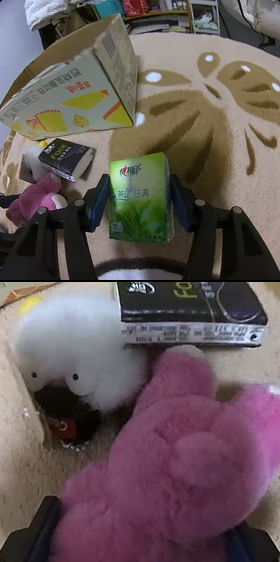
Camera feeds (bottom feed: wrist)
**Question:** Of the pink plush toy @ (172, 491) and the white plush toy @ (77, 357), which is a longer way from the camera?
**Answer:** the white plush toy

**Question:** The white plush toy @ (77, 357) width?
**Answer:** 1.6 inches

**Question:** The pink plush toy @ (172, 491) and the black tissue pack @ (187, 305): distance?
**Answer:** 2.9 inches

